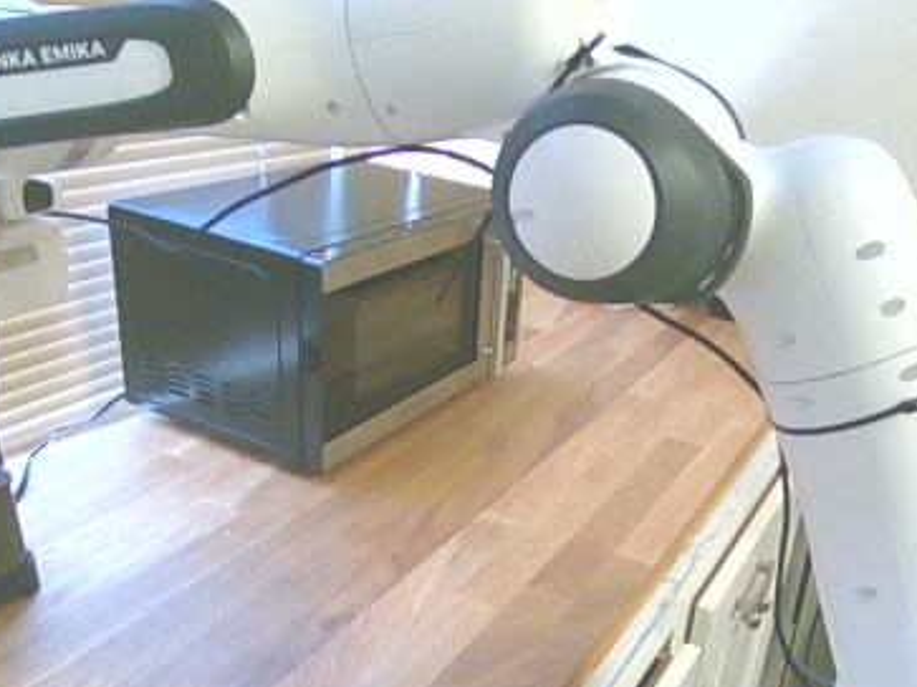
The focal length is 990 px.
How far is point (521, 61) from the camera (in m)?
0.481
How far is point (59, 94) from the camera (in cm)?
48.8
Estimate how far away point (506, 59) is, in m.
0.480
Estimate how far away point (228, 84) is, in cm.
48.1
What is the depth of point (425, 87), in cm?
49.4
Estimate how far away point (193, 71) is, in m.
0.477
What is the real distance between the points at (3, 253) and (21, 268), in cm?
1.8
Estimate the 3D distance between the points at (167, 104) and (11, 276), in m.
0.325
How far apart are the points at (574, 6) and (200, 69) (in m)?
0.183
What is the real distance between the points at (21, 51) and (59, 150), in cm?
12.2
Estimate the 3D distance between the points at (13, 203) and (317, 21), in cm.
33.4
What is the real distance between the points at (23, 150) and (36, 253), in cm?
19.7
